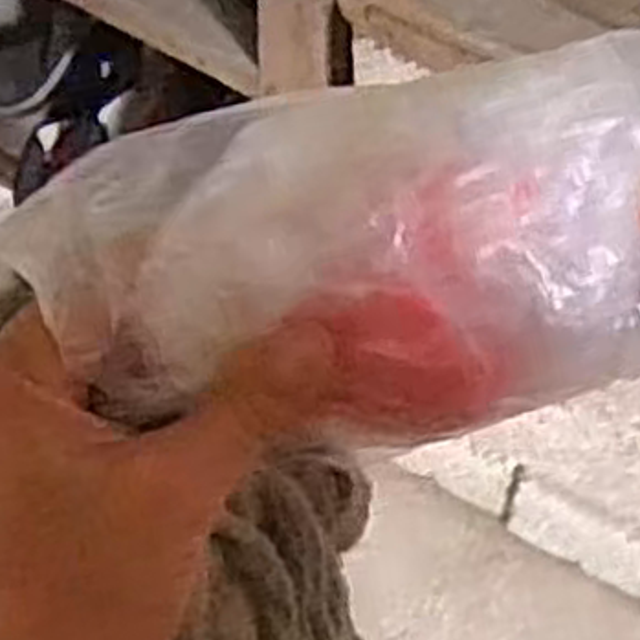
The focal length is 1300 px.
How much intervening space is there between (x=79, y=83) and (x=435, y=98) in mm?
906

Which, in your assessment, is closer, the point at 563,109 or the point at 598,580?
the point at 563,109

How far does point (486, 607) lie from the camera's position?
1.26 metres

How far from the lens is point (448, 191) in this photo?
0.951 feet

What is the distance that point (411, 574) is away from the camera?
50.43 inches

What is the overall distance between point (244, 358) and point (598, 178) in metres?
0.09

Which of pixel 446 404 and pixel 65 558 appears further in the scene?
pixel 446 404

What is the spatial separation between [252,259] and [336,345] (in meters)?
0.03

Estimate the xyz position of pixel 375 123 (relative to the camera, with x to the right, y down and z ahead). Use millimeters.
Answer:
(13, -45, 295)

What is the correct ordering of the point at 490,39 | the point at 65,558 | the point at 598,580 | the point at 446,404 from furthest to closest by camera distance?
the point at 598,580, the point at 490,39, the point at 446,404, the point at 65,558

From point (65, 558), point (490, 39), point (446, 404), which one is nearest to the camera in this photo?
point (65, 558)

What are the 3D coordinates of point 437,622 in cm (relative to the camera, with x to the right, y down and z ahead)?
(11.3, 29.0, 126.4)

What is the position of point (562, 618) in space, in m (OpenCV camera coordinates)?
(0.229, 0.282, 1.236)

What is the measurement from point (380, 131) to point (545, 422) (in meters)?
0.78

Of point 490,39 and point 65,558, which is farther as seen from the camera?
point 490,39

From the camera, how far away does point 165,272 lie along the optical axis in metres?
0.30

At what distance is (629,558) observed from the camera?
1.13m

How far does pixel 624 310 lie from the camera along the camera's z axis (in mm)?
304

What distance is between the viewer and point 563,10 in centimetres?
67.2

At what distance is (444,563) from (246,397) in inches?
39.75

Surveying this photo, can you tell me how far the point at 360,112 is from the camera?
29.6 centimetres

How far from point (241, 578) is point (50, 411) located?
2.53 inches

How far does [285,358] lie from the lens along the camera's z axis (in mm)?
300
